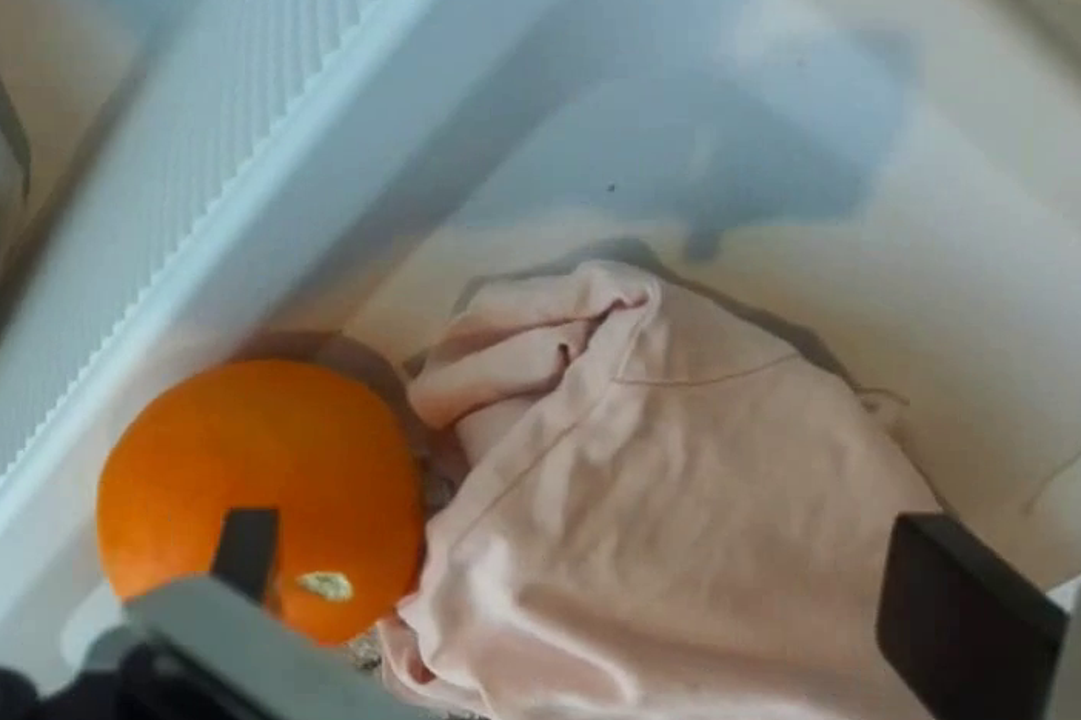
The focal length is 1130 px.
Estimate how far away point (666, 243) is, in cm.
24.9
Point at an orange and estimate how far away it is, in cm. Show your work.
Position in the image: (268, 434)
Edge pixels: (108, 457), (420, 527)
Span in the image = sqrt((420 - 108)**2 + (527 - 457)**2) = 320 px
Physical span ~ 7.0 cm
Depth = focal length * physical span / span in the image = 1130 * 7.0 / 320 = 24.7 cm
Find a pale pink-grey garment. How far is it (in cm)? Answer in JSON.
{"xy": [638, 611], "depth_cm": 25.5}
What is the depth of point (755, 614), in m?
0.26
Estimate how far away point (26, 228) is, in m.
0.43
